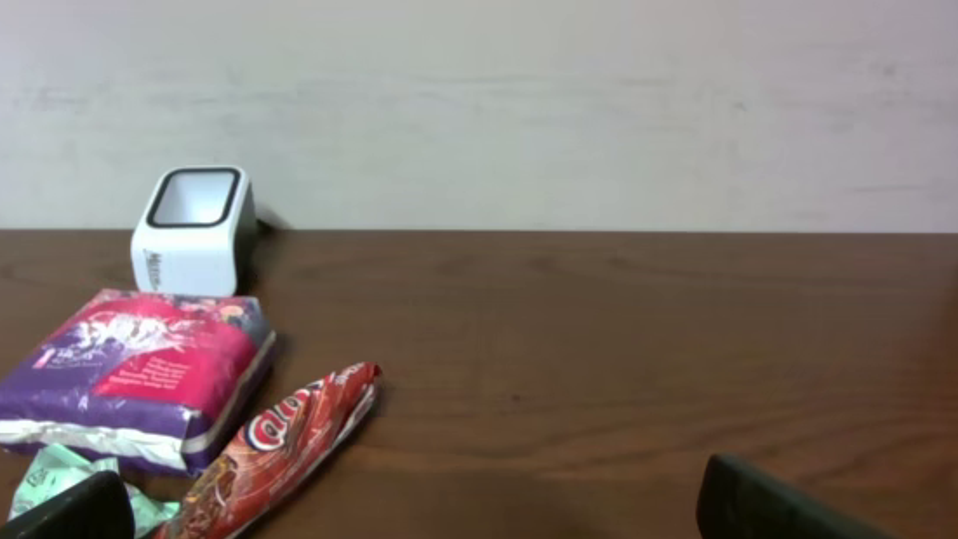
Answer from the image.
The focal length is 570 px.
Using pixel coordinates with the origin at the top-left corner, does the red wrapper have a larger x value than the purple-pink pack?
Yes.
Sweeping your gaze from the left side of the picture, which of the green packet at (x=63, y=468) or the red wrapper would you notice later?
The red wrapper.
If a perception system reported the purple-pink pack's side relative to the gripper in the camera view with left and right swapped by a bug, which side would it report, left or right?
Right.
